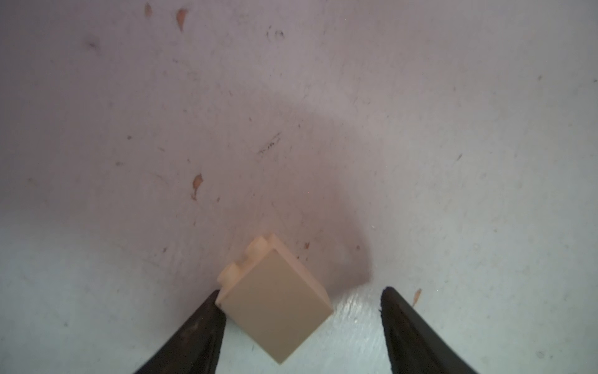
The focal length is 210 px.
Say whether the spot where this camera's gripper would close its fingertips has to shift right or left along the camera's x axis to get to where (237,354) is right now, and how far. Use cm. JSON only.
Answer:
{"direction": "left", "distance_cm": 3.0}

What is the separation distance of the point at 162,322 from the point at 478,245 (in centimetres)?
16.0

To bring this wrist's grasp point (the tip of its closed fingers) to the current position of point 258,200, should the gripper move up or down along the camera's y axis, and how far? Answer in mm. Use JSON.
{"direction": "up", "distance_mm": 43}

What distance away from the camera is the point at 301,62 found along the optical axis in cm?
9.1

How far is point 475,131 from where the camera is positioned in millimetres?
104

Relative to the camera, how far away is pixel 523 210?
11.2 cm

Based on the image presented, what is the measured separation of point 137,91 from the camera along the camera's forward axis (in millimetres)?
84

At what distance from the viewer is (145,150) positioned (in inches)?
3.41

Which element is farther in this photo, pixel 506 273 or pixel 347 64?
pixel 506 273

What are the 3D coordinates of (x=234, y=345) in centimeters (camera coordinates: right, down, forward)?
(-3.1, 7.2, 10.0)

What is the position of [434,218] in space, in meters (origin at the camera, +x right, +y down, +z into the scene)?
(0.068, 0.016, 0.106)

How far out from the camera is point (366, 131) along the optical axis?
3.83 inches

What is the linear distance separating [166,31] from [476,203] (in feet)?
0.53

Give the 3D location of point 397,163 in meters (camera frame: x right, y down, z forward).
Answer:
(0.047, -0.009, 0.101)

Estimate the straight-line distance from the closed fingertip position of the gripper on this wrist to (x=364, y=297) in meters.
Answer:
0.04

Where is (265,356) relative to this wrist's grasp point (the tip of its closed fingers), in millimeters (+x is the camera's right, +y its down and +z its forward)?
(-17, 29, 7)

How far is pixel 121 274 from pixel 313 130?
10.2 cm

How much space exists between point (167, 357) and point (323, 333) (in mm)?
71

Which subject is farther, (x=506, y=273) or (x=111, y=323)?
(x=506, y=273)

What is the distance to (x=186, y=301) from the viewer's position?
95mm

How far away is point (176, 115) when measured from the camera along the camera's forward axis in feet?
0.28

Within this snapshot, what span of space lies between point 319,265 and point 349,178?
4.2 cm

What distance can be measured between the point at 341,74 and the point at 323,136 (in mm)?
27

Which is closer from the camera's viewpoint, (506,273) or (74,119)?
(74,119)

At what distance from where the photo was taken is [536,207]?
113 mm
